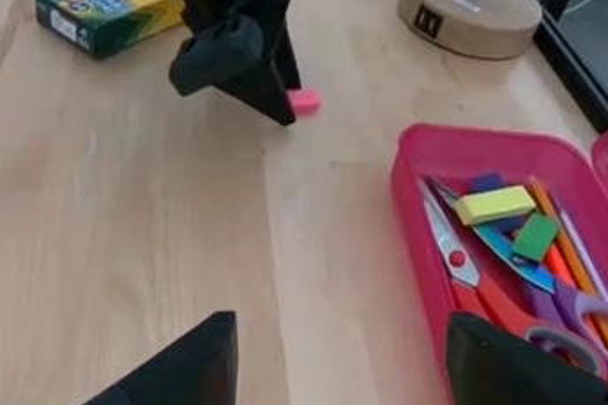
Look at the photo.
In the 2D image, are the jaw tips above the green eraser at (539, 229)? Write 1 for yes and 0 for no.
0

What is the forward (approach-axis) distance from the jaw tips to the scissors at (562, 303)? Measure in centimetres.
20.2 cm

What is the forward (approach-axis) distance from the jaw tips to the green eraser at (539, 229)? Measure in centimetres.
25.3 cm

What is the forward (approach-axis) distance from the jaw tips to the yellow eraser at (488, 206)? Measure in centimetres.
26.5 cm

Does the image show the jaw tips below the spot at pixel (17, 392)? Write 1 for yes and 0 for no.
0

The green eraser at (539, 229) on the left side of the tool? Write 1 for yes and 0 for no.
0

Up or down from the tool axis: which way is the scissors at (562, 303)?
Down

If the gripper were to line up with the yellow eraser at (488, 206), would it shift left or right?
Right

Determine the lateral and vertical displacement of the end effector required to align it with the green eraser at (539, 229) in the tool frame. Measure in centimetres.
15.4 cm right and 7.0 cm down

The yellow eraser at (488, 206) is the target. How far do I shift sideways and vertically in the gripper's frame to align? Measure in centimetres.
12.3 cm right and 5.8 cm down

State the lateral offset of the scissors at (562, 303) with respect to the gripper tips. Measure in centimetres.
15.1 cm right

